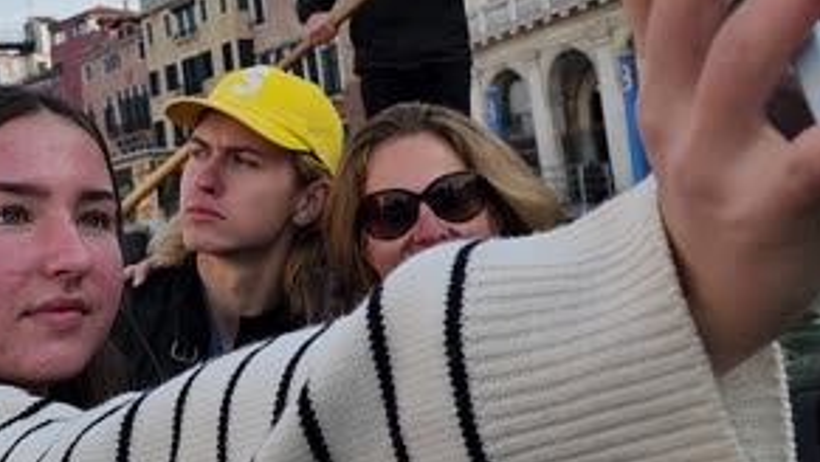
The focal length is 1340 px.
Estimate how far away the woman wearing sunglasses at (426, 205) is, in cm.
155.1
